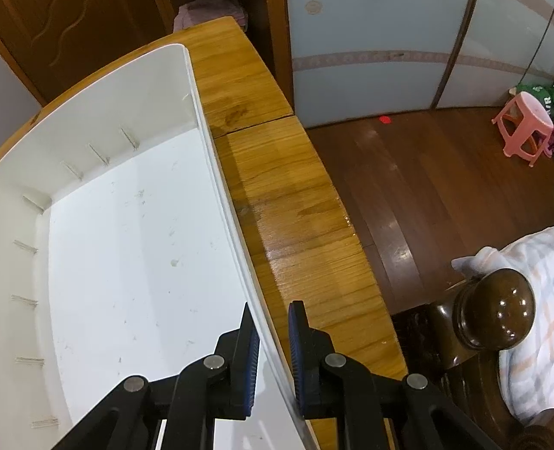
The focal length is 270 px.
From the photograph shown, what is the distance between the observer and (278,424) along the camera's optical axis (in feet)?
0.423

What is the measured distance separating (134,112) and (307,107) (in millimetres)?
885

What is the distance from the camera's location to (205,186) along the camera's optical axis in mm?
202

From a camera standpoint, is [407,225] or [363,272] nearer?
[363,272]

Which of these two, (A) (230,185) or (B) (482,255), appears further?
(B) (482,255)

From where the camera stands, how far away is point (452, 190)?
0.916m

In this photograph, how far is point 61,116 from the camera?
0.157m

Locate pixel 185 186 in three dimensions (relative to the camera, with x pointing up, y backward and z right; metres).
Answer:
(0.032, -0.205, -0.074)

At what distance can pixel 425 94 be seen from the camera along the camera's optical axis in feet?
3.245

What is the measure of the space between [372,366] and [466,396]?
0.382 meters

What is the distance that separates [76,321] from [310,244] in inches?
8.10

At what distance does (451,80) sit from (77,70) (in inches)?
73.67

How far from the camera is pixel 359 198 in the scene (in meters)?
0.932

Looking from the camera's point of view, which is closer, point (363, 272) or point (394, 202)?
point (363, 272)

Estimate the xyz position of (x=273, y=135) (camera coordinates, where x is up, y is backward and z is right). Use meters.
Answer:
(0.078, -0.222, -0.003)

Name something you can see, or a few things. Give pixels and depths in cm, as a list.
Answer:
- white bin [120,247]: 19.0 cm

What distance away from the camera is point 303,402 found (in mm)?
63

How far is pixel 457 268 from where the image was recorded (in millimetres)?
427
